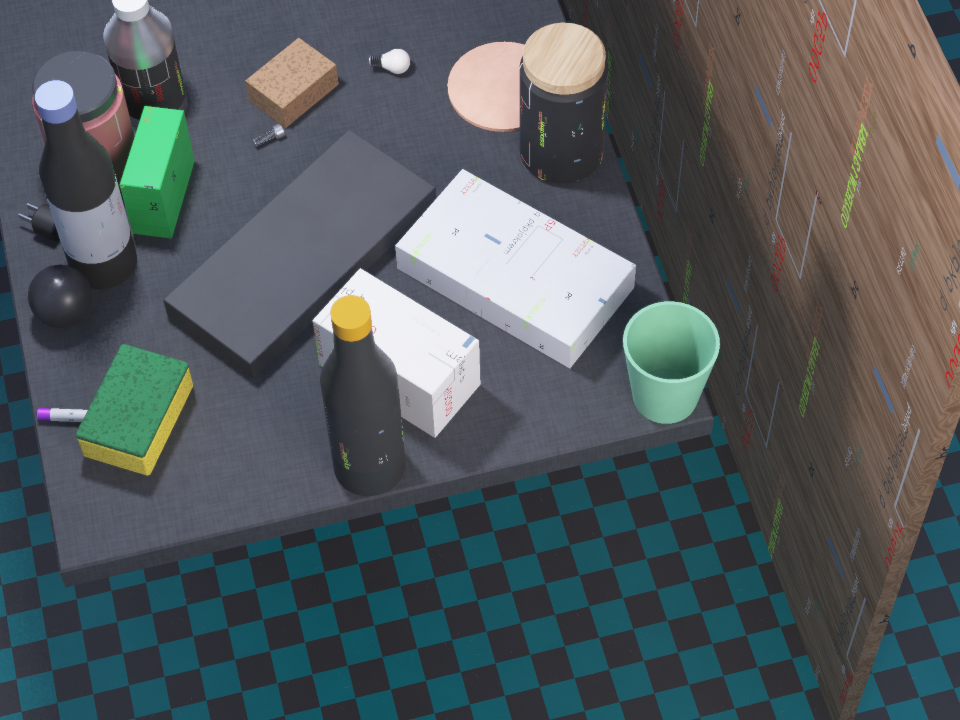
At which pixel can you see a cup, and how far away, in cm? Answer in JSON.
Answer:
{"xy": [670, 356], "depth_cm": 177.5}

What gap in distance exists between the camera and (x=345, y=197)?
186.3cm

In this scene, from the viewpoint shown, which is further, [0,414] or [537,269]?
[0,414]

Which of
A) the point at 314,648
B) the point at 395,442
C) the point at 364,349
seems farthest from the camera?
the point at 314,648

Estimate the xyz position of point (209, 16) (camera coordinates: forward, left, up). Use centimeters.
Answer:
(200.9, 25.8, 32.8)

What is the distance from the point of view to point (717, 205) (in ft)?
8.054

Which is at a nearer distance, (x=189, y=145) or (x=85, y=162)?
(x=85, y=162)

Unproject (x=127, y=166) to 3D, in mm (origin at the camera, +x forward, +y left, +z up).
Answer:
(1823, 305, 168)

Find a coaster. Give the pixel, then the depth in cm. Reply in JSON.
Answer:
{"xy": [488, 86], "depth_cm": 195.3}

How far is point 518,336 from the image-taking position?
1.806 metres

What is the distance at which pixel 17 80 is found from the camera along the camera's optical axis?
77.61 inches

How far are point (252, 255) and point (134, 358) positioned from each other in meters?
0.145

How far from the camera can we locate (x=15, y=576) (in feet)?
8.500

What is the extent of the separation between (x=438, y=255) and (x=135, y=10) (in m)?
0.337

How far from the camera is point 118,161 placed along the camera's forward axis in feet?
6.105

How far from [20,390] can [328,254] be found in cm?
102.3

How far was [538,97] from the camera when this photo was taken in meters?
1.798

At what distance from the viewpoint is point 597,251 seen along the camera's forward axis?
5.948 ft

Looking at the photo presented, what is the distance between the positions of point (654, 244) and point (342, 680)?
29.33 inches
